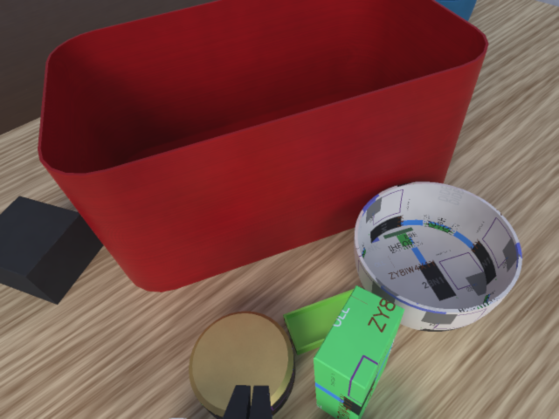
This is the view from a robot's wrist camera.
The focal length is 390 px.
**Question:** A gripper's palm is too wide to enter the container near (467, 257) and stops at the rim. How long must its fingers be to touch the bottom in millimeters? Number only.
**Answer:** 56

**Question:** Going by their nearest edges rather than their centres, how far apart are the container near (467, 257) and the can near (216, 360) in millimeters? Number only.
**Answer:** 81

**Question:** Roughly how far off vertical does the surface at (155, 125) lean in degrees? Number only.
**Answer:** 0

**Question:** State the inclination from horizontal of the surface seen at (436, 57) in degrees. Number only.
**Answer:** 90

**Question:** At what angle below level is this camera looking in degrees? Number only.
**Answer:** 50

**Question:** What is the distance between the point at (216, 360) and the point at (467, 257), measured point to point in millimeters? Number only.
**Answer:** 259

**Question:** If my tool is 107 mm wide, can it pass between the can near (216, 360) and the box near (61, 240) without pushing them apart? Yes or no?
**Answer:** Yes

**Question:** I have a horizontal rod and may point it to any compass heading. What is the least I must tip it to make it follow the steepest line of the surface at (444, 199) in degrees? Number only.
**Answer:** 86

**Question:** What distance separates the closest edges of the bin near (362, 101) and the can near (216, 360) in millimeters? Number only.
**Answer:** 63

